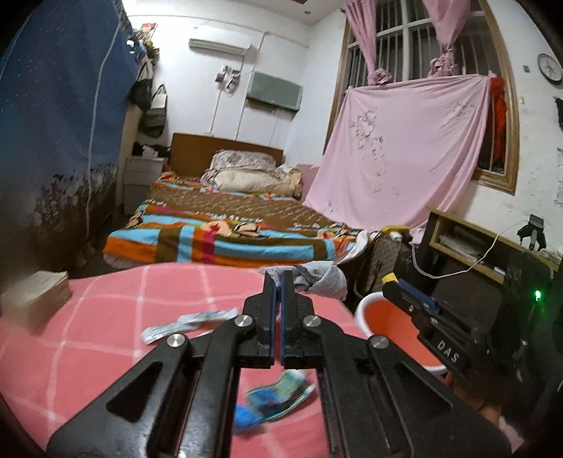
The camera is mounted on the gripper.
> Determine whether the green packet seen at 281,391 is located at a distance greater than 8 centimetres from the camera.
Yep.
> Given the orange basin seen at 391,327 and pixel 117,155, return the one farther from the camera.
Pixel 117,155.
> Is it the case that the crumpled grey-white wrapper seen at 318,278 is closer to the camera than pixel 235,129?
Yep.
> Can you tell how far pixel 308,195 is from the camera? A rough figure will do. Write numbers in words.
Two hundred eight centimetres.
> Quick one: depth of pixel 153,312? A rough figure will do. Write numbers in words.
Twenty-four centimetres.
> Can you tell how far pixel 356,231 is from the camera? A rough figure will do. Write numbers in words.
One hundred twenty-four centimetres.
